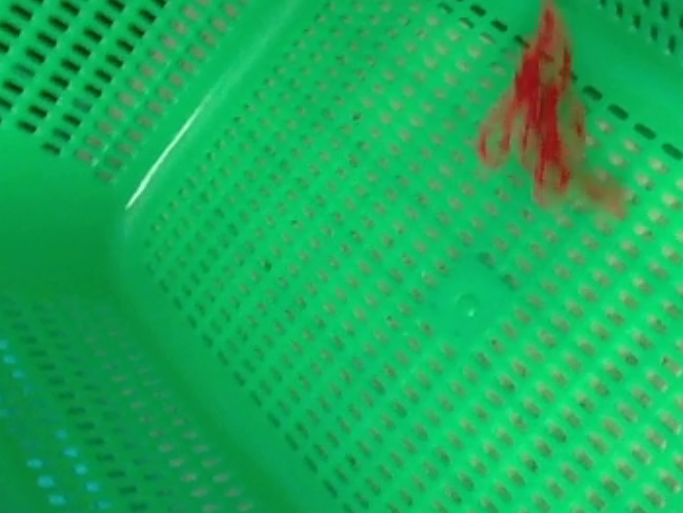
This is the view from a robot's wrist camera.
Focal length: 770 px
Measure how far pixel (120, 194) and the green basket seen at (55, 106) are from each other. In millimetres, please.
46 millimetres

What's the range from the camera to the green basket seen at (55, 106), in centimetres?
31.3 centimetres

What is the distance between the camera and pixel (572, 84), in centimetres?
26.1 centimetres

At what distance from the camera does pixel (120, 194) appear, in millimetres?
345 millimetres

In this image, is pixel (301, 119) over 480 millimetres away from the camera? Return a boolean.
false

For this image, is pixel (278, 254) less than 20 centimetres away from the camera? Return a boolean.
false

